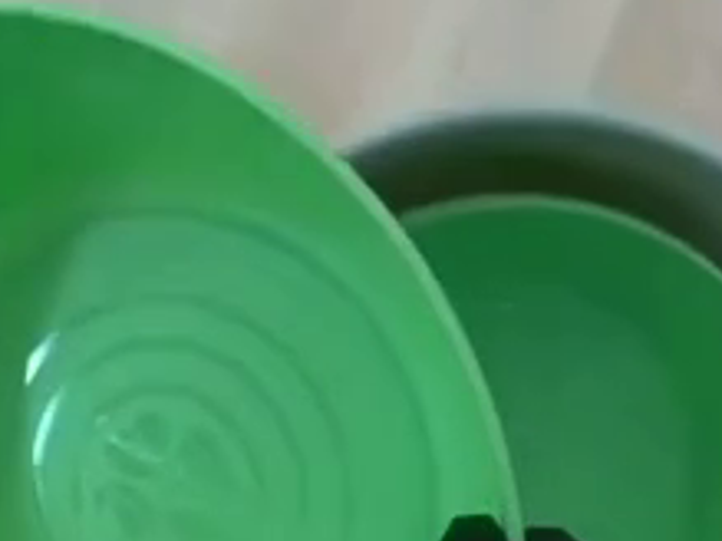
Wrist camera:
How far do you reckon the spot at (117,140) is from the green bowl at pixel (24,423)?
4.2 centimetres

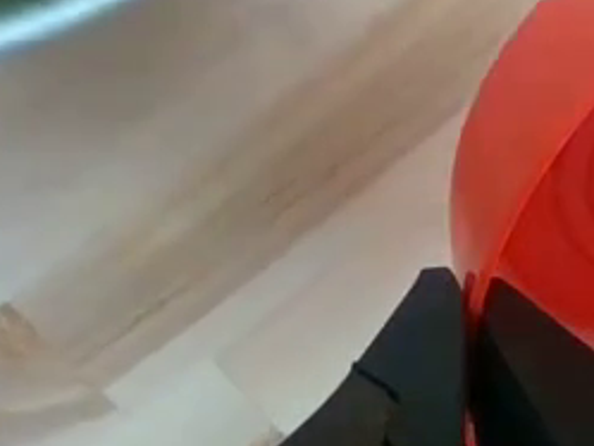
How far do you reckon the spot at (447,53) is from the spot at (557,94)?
10.3 centimetres

